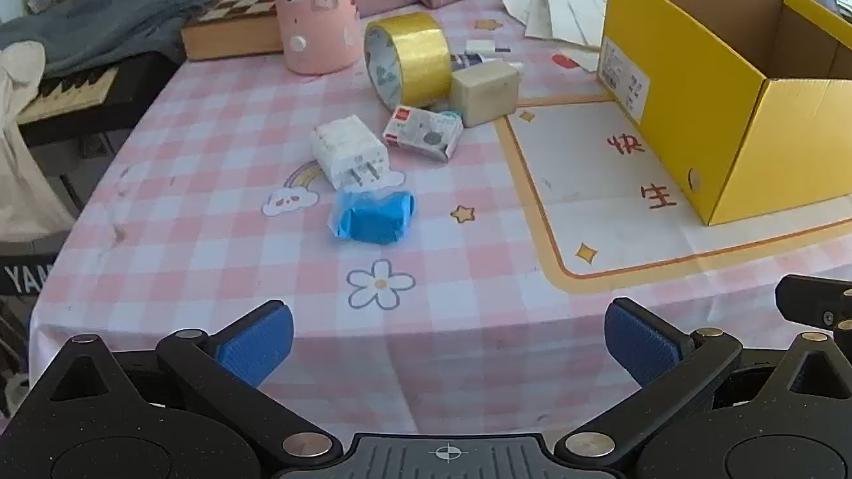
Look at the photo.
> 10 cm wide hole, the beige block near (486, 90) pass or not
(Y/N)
Y
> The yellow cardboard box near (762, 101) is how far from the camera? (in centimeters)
About 23.4 cm
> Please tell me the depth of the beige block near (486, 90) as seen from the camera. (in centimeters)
About 37.8 cm
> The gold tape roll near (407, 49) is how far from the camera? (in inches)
About 13.9 in
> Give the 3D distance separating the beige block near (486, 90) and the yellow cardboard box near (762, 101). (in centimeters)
About 21.1 cm
